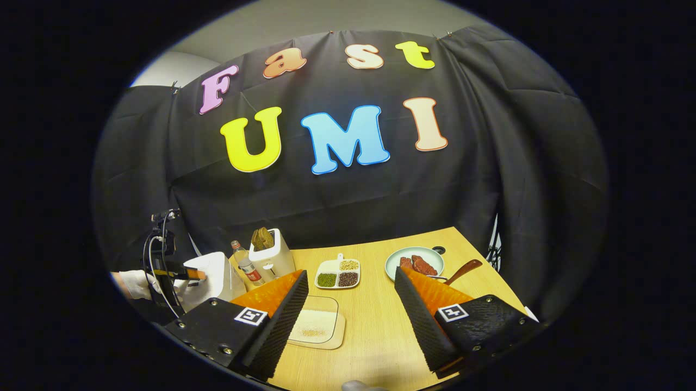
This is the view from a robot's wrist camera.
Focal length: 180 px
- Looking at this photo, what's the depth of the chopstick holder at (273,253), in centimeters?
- 50.0cm
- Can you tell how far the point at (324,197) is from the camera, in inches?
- 30.7in
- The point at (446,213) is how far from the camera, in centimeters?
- 81.8cm
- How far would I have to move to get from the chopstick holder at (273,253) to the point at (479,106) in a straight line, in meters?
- 1.175m
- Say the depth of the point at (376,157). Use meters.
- 0.740m
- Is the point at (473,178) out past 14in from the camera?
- yes
